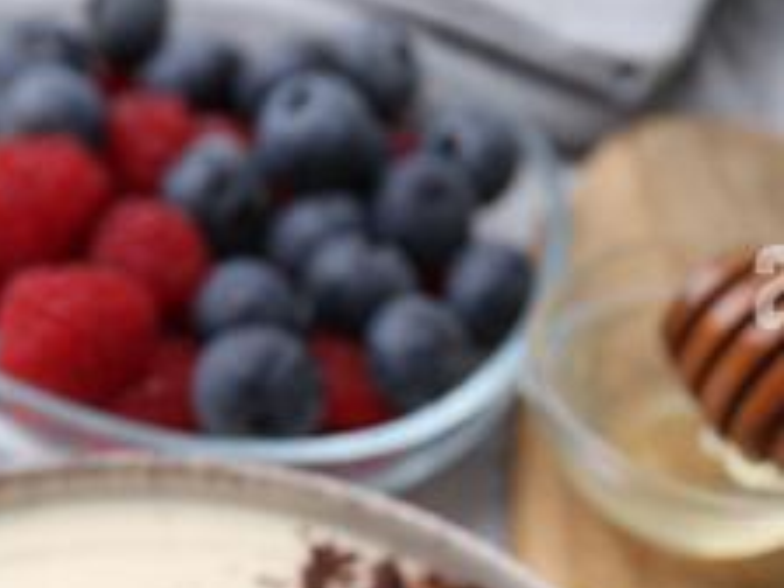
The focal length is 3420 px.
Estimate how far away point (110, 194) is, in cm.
45.4
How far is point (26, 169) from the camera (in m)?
0.441
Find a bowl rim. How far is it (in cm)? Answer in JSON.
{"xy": [218, 449], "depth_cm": 41.6}
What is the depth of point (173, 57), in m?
0.471
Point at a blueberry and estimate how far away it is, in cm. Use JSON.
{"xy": [257, 383], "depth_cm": 42.1}
